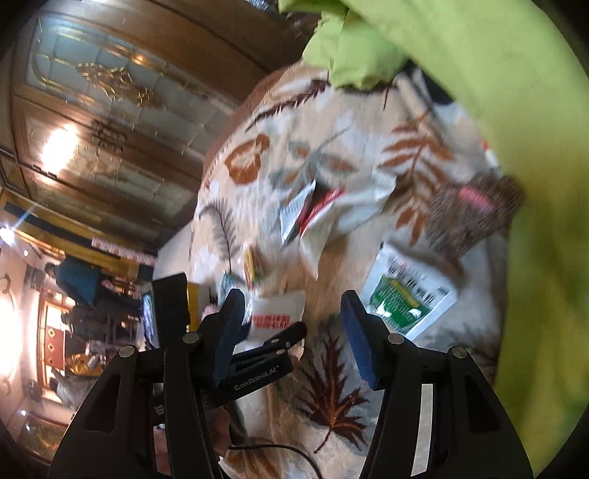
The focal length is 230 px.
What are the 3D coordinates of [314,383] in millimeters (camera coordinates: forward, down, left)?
(199, 146, -23)

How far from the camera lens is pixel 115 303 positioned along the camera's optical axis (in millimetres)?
2133

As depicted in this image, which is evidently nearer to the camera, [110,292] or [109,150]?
[109,150]

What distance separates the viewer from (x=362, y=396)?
0.163m

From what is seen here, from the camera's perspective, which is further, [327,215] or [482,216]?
[327,215]

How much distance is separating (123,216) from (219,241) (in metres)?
2.071

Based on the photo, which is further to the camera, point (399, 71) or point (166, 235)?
point (166, 235)

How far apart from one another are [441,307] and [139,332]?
3416mm

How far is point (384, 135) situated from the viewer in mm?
223

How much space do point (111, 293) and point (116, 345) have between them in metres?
0.739

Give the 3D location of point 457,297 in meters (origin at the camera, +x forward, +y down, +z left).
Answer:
(0.132, 0.042, -0.123)

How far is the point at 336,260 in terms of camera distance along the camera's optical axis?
228 millimetres

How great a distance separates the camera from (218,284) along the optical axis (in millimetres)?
361

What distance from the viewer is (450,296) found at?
0.446 ft

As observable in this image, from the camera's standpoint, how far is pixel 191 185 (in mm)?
1437

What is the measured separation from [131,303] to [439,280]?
3.208m

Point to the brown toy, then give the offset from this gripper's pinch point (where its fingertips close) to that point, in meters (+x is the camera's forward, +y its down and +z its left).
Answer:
(475,213), offset (-0.019, -0.054, -0.116)

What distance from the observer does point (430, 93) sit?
7.20 inches
